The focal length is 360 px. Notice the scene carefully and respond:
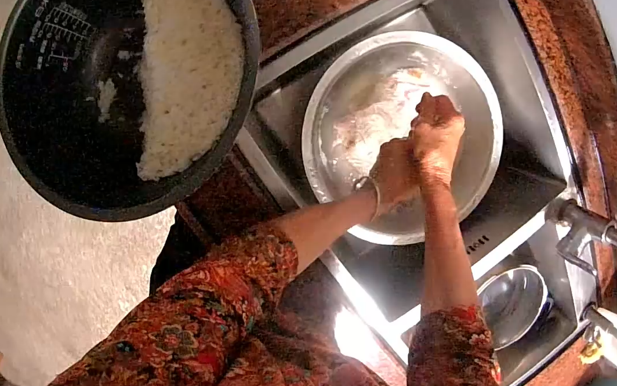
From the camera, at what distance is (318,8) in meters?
0.367

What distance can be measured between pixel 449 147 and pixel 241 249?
0.262 meters

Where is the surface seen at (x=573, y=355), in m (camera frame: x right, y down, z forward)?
(0.609, 0.395, 0.607)

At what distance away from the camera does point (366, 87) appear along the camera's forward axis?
0.594 m

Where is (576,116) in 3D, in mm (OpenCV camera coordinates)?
(420, -121, 442)

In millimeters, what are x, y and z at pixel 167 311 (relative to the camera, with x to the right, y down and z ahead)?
(-101, 82, 229)

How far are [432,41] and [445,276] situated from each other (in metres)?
0.356

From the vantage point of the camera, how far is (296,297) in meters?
0.461

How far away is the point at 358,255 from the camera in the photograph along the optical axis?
0.691 metres

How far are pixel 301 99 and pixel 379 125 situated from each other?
143 millimetres

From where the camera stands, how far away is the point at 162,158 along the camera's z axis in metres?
0.318

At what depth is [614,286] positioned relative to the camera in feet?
1.803

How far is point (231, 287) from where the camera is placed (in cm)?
27.7

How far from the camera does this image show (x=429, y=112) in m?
0.417

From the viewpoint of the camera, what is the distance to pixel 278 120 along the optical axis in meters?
0.599
